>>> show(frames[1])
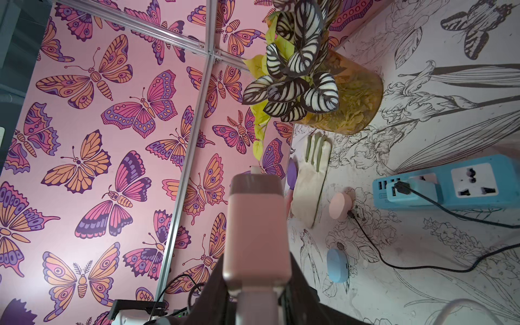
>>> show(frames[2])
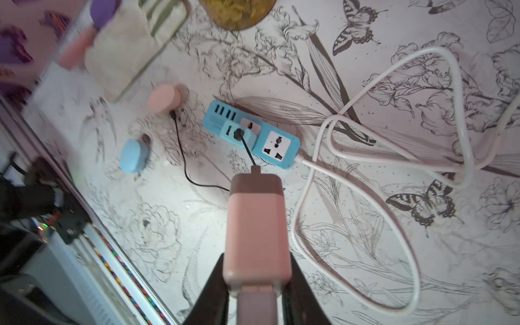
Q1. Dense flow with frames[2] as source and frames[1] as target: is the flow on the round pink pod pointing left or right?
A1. right

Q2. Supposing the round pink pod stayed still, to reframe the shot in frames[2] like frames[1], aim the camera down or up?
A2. up

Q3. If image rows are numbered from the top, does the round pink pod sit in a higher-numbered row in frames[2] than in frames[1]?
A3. no

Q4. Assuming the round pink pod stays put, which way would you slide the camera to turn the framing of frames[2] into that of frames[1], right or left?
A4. left

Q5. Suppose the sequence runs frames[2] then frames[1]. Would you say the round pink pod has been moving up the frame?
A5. no

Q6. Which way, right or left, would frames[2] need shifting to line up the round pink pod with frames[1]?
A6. right

